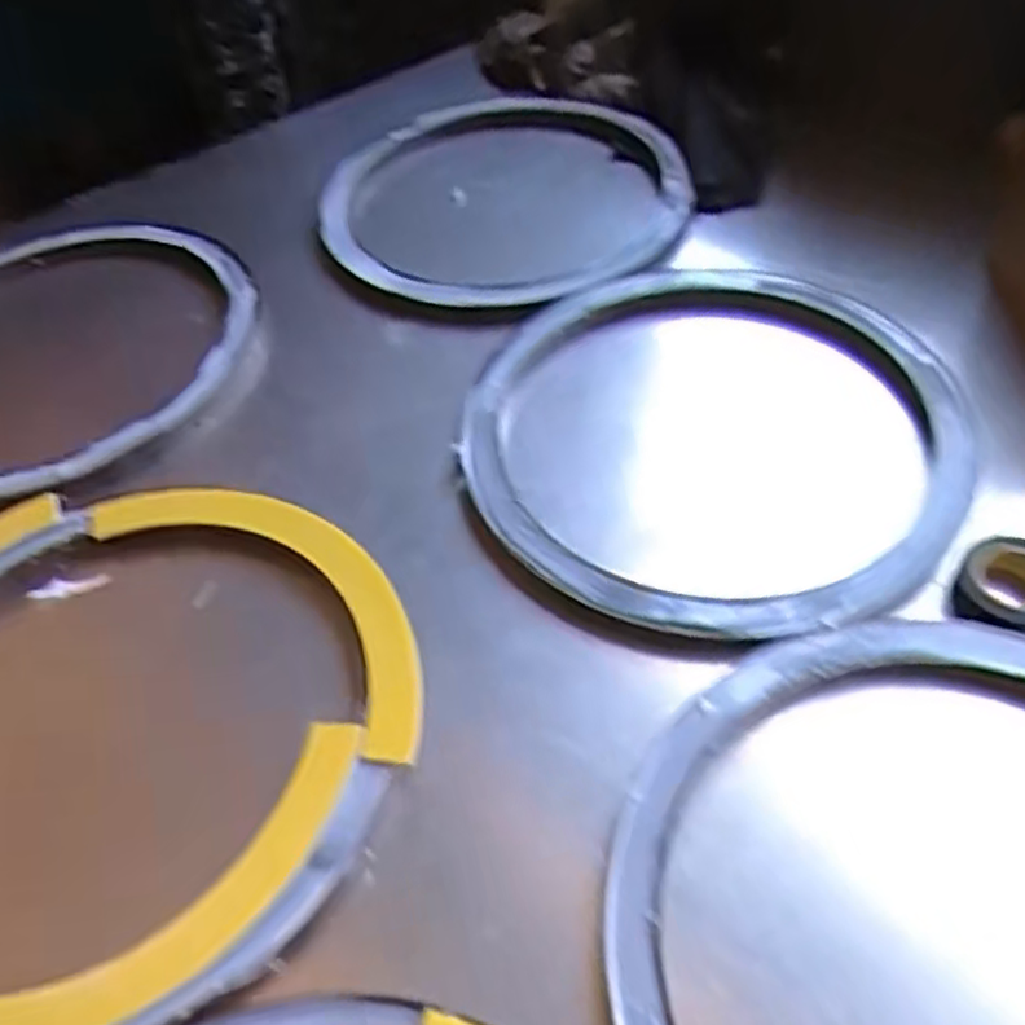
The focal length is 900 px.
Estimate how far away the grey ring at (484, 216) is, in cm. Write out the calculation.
Edge pixels: (318, 235), (690, 173)
True size ≈ 34.5 cm
Size in pixels = √((690 - 318)² + (235 - 173)²) = 377 px
Depth = focal length × true size / size in pixels = 900 × 34.5 / 377 = 82.4 cm
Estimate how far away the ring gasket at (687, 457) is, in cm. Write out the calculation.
Edge pixels: (457, 460), (977, 464)
True size ≈ 35.5 cm
Size in pixels = √((977 - 457)² + (464 - 460)²) = 520 px
Depth = focal length × true size / size in pixels = 900 × 35.5 / 520 = 61.4 cm
